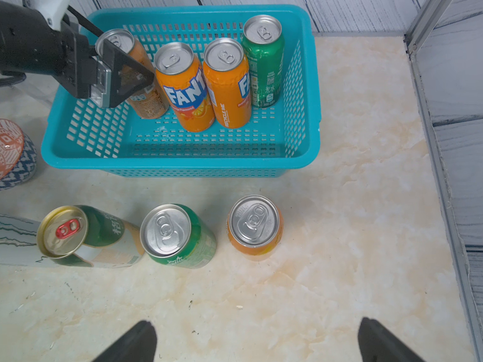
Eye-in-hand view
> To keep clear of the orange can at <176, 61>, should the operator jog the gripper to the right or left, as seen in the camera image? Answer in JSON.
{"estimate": "right"}
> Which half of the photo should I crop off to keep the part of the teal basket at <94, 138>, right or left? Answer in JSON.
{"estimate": "right"}
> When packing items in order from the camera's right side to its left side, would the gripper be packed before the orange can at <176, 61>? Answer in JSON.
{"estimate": "yes"}
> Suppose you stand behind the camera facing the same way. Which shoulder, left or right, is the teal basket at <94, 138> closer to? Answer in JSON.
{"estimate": "left"}
